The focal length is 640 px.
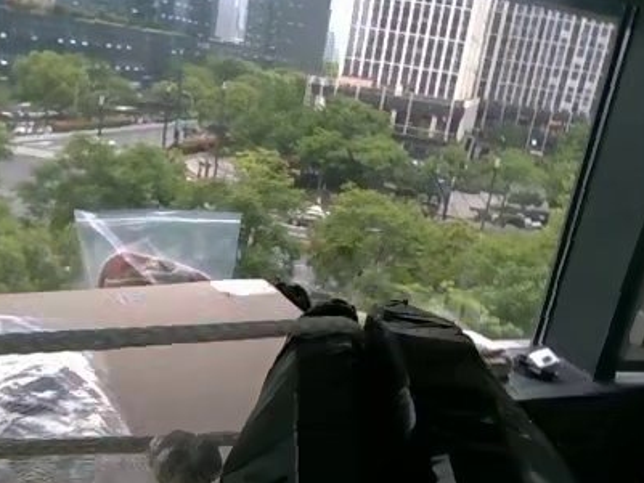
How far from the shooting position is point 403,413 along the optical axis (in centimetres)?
6.6

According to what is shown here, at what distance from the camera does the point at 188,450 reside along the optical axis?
92mm

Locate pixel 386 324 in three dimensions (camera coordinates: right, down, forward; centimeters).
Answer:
(0.8, 1.1, 8.0)

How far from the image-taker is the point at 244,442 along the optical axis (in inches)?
2.63

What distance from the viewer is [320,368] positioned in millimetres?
74

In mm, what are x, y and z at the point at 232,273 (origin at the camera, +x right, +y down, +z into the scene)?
(-135, 48, 947)

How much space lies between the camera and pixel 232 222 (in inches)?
38.24

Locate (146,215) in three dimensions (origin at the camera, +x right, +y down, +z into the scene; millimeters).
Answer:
(-252, -37, 906)

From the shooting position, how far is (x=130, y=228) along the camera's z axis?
2.884ft

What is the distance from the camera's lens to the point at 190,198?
3.334ft

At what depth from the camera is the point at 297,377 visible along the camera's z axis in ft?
0.233

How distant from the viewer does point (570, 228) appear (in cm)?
117.1

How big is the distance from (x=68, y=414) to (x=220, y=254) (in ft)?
2.000
